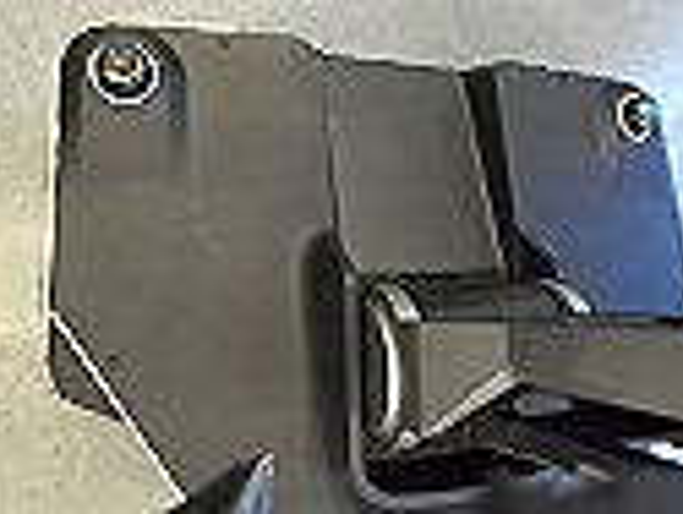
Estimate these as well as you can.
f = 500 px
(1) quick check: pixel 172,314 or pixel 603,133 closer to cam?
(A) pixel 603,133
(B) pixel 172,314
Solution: (B)
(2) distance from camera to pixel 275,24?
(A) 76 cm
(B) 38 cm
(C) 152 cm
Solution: (A)
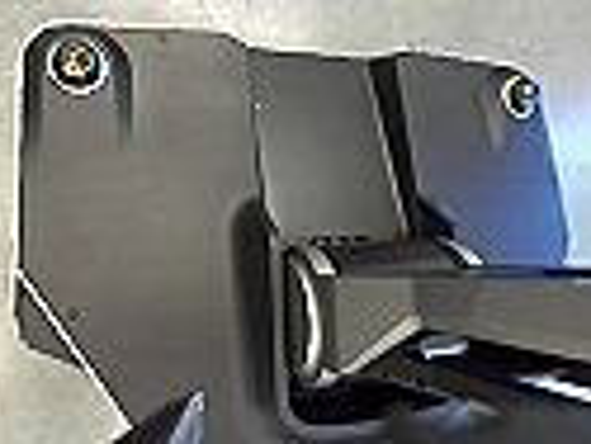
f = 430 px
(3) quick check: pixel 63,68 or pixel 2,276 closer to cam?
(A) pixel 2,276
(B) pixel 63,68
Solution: (B)
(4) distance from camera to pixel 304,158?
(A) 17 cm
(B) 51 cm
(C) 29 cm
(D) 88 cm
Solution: (B)
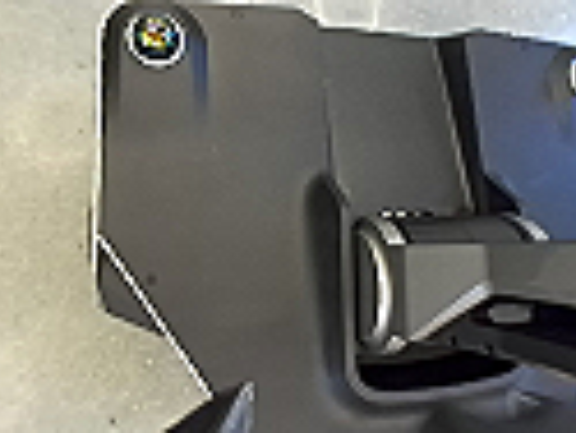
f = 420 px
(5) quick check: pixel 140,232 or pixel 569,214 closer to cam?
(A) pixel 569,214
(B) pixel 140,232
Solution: (B)
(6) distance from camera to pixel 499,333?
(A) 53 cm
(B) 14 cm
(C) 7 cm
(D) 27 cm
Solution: (D)
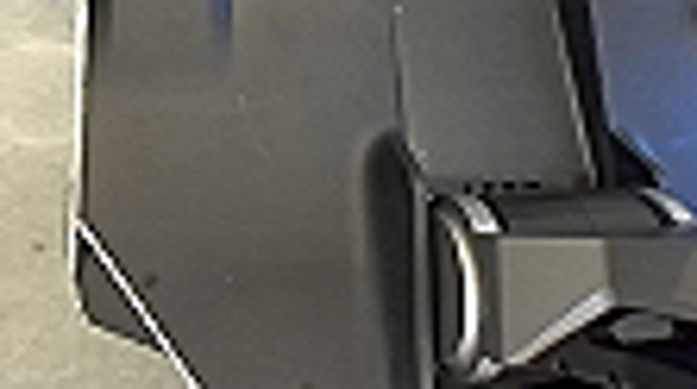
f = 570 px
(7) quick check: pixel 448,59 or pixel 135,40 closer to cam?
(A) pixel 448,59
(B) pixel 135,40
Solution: (B)
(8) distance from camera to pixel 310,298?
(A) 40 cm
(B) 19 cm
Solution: (A)
